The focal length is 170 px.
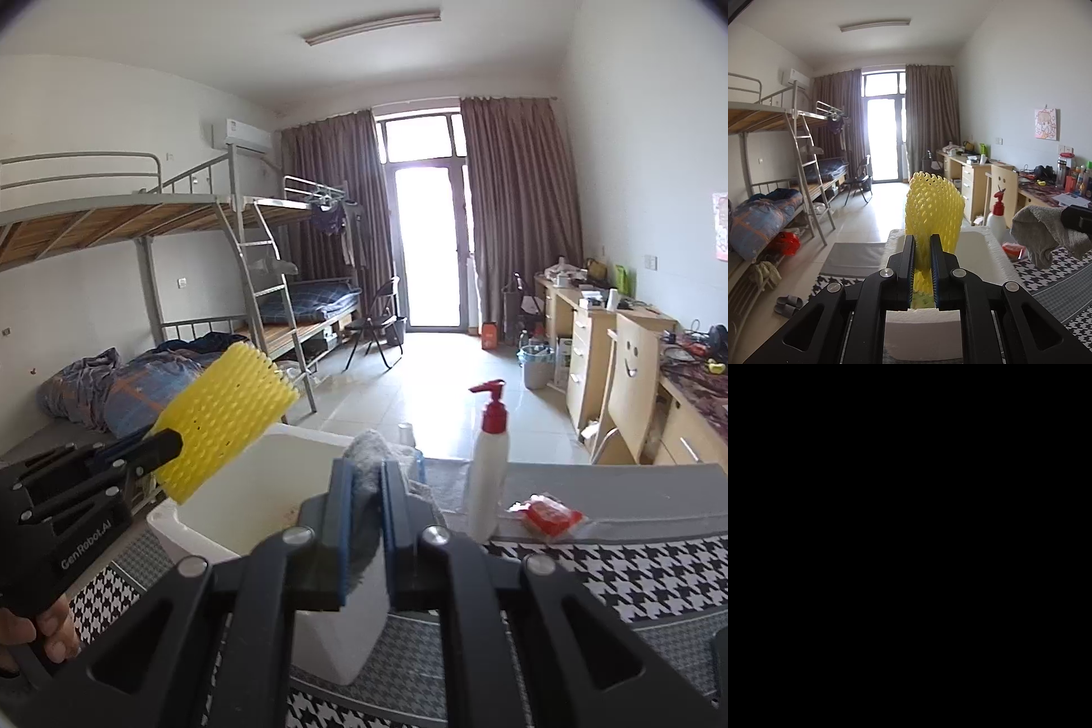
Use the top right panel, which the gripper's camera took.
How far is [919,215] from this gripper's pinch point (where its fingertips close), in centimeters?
1.9

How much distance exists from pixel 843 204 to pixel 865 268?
2.59 m

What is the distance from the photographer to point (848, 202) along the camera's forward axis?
2900 mm

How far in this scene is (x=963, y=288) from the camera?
0.07 meters

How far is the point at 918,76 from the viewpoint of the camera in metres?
3.31

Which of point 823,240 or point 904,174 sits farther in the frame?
point 904,174

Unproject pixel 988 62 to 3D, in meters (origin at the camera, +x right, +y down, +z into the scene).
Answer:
(1.136, -1.863, 1.964)

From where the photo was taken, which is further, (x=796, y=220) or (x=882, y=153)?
(x=882, y=153)

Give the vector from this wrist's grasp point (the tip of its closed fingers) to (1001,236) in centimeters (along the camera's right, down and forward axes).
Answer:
(20.0, 7.8, 21.1)

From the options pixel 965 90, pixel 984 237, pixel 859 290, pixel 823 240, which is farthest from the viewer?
pixel 965 90

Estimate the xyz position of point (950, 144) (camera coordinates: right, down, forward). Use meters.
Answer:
(0.793, -0.761, 3.335)

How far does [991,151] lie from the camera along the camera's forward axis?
7.680ft

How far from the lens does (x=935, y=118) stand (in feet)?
11.69

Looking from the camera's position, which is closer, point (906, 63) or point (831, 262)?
point (831, 262)

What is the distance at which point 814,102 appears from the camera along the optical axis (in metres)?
3.26

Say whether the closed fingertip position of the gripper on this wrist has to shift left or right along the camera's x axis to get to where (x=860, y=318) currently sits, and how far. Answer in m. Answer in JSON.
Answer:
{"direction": "left", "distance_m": 0.028}

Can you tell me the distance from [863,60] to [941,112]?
2.19 meters

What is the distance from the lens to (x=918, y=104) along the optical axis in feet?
11.41

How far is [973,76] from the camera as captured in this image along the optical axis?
2561 millimetres

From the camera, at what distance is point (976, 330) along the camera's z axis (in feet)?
0.13

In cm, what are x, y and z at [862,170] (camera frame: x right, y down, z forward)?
(-88.9, -20.8, 315.1)

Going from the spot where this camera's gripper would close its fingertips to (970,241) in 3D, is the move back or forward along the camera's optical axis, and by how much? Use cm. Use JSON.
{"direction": "forward", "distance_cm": 13.7}

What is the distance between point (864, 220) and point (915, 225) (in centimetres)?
226.5

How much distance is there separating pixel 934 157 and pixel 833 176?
2.04m

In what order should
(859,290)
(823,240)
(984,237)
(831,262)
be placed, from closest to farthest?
(859,290)
(984,237)
(831,262)
(823,240)

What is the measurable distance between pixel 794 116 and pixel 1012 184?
6.961ft

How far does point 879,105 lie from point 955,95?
171.1 cm
